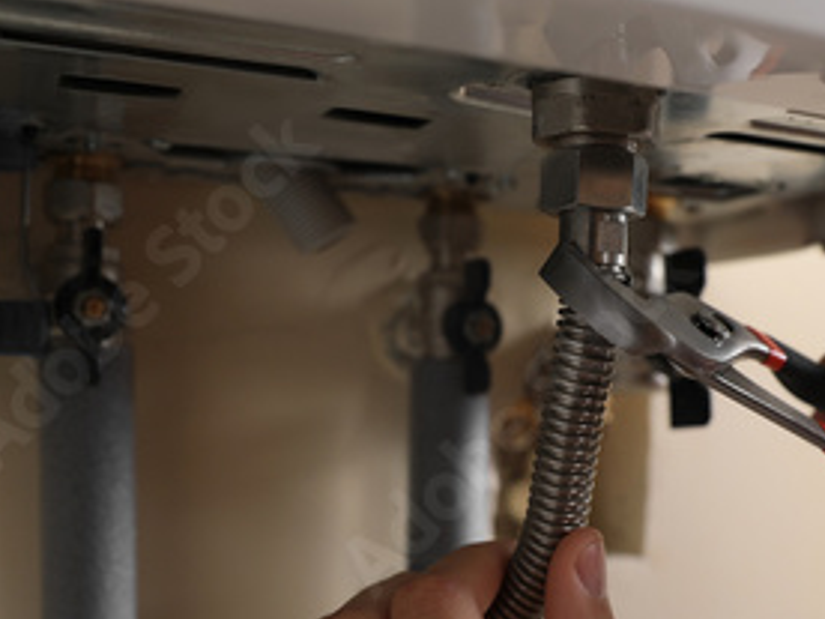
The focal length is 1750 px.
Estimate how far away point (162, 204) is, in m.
0.716
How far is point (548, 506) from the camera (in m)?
0.541
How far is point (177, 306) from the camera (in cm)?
72.5
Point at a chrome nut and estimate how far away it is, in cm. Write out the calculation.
Location: (593, 180)
Edge pixels: (542, 180), (647, 180)
Apparent span = 647 - 542 = 105 px
Actual span: about 3.1 cm
Distance from the camera = focal length * actual span / apparent span = 1750 * 3.1 / 105 = 51.7 cm
